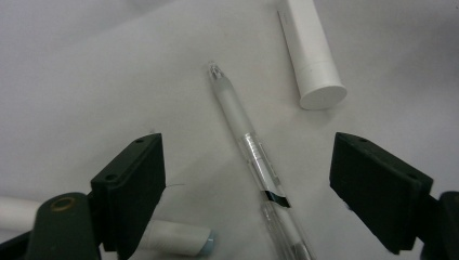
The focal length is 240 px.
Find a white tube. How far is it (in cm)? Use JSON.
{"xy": [313, 53], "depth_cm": 14.1}
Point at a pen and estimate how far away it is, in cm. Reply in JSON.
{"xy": [249, 148], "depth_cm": 13.5}
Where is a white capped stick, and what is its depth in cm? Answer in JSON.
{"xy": [173, 241], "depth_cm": 10.4}
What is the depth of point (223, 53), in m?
0.161
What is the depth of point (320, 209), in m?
0.128
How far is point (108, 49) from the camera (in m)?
0.151
